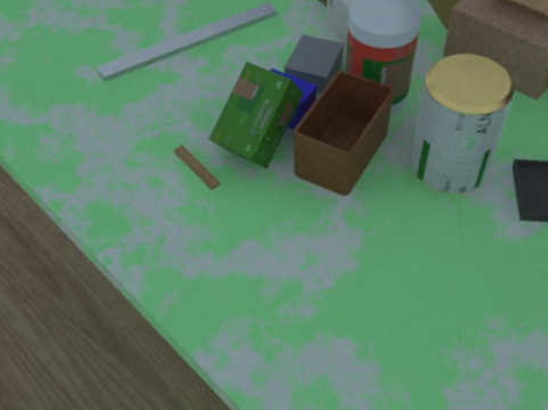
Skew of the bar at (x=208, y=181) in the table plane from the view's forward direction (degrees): 37
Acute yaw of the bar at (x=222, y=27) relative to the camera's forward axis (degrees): 61
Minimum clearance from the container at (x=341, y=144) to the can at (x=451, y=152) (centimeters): 3
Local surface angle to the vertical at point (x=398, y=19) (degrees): 35
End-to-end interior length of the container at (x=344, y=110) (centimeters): 9
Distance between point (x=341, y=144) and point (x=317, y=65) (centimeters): 10
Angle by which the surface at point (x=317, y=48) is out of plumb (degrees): 90
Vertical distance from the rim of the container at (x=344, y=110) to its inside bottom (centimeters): 6
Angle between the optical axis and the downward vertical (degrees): 38
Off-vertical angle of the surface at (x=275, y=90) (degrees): 57
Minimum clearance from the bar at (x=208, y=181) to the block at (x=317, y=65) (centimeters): 13
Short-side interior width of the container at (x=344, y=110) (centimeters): 5
